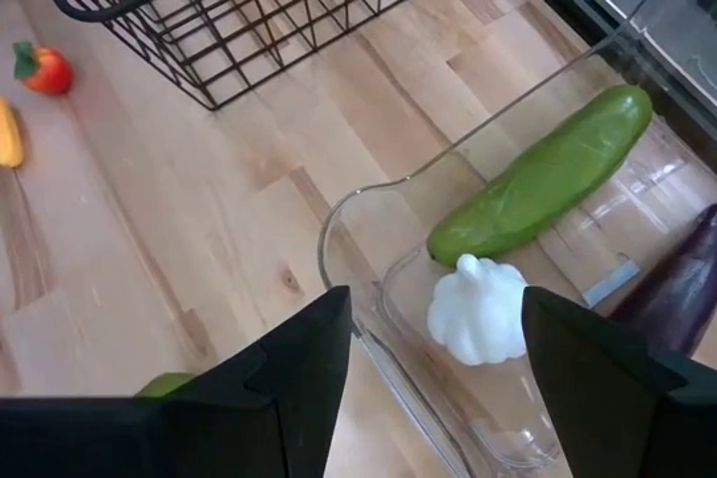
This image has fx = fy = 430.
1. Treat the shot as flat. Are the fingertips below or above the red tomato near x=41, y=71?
Below.
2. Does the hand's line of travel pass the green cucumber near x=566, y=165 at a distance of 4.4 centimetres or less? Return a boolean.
False
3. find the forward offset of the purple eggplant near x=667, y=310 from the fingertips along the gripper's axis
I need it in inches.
4 inches.
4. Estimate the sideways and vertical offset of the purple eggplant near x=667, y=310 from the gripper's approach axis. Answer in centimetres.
Right: 13 centimetres, down: 6 centimetres.
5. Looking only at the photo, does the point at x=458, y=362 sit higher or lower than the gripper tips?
Lower.
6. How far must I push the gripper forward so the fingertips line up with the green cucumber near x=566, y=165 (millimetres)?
148 millimetres.
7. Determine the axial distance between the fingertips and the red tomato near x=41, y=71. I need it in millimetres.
231 millimetres.
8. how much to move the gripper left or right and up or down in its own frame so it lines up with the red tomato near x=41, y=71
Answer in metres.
Left: 0.27 metres, up: 0.06 metres.
